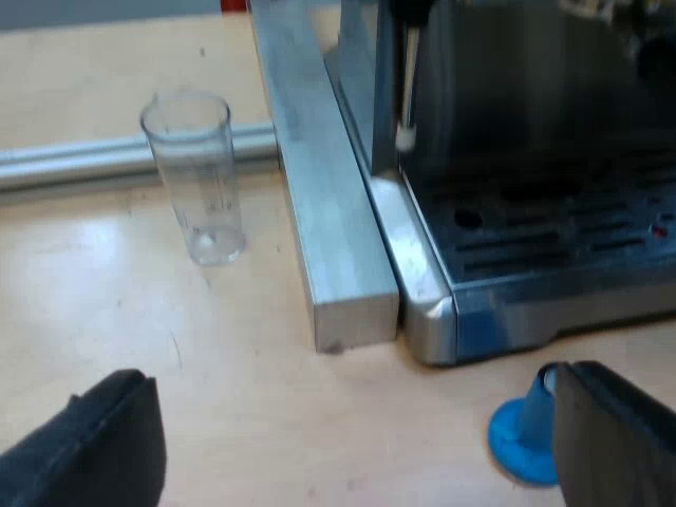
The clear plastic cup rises 11 centimetres from the tabletop.
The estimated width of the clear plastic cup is 4 centimetres.
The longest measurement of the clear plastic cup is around 12 centimetres.
